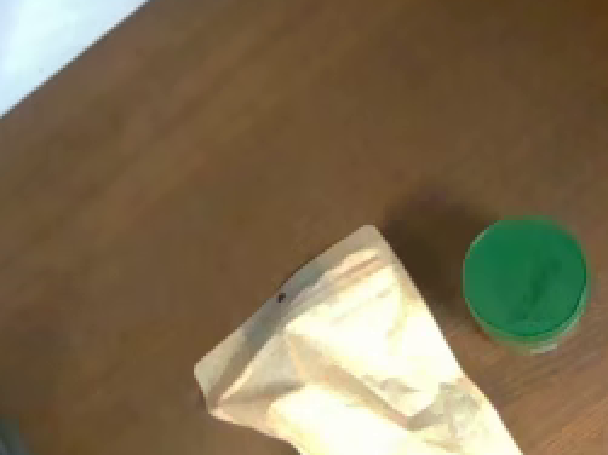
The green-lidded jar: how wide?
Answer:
approx. 6.4 cm
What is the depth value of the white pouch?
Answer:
approx. 47.1 cm
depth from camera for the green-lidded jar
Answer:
approx. 41.6 cm
